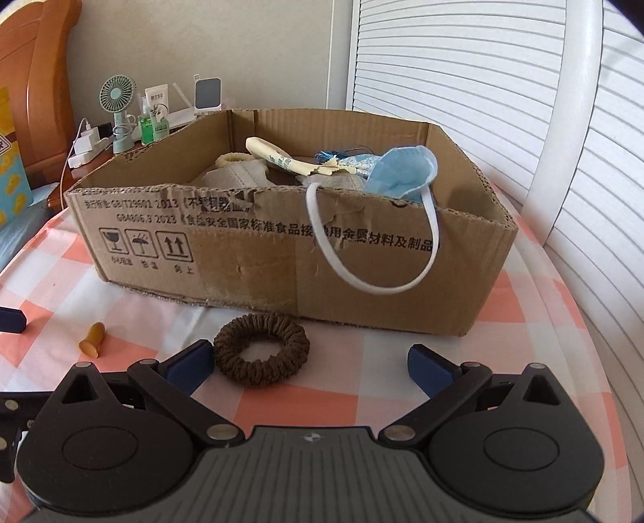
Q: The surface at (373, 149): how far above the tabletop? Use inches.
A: It's 0.6 inches up.
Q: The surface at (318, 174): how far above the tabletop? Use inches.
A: It's 1.2 inches up.
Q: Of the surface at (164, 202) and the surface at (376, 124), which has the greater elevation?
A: It's the surface at (164, 202).
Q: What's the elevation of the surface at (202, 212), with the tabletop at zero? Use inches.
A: Its height is 2.6 inches.
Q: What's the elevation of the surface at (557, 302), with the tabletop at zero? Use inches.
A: It's 0.0 inches up.
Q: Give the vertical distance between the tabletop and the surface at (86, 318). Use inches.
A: It's 0.0 inches up.
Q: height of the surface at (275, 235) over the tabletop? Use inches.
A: It's 2.3 inches up.
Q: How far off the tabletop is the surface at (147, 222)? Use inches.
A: Its height is 2.3 inches.
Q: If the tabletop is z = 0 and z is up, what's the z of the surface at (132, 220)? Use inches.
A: Its height is 2.4 inches.
